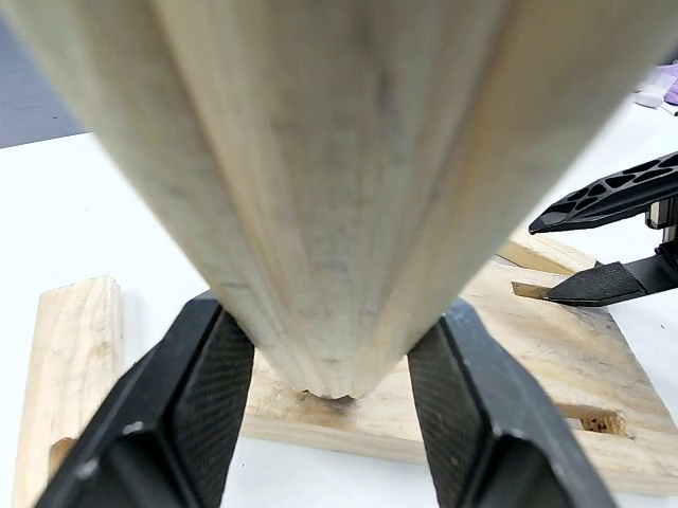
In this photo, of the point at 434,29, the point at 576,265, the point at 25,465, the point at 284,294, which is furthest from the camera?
the point at 576,265

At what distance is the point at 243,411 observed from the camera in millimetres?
79

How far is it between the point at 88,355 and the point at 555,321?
251 millimetres

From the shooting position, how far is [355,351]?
76 millimetres

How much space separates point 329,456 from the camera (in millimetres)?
136

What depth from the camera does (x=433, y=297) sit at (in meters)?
0.060

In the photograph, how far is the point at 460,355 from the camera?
2.38 inches

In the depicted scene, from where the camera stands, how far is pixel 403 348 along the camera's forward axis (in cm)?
7.8

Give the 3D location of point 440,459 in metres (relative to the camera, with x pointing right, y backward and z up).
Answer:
(0.021, -0.065, -0.038)

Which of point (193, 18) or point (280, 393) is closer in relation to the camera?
point (193, 18)

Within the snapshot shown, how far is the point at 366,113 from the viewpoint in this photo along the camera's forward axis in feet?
0.110

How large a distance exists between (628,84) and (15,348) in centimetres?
25.5

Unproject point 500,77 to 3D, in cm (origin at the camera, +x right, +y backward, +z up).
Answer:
(1.6, -3.2, 1.9)

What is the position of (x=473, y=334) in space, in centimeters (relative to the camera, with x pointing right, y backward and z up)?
(2.7, -6.4, -1.3)

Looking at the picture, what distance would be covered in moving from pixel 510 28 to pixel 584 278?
9.46 inches

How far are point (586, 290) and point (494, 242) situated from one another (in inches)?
8.34

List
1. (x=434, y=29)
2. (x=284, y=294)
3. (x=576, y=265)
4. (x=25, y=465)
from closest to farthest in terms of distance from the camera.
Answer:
(x=434, y=29), (x=284, y=294), (x=25, y=465), (x=576, y=265)

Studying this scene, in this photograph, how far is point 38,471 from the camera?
4.67 inches

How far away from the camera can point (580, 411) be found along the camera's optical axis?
6.03 inches

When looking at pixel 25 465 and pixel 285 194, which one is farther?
pixel 25 465

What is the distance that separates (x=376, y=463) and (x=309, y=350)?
9.4 cm

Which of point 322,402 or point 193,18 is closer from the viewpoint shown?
point 193,18

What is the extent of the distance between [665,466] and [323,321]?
180 millimetres
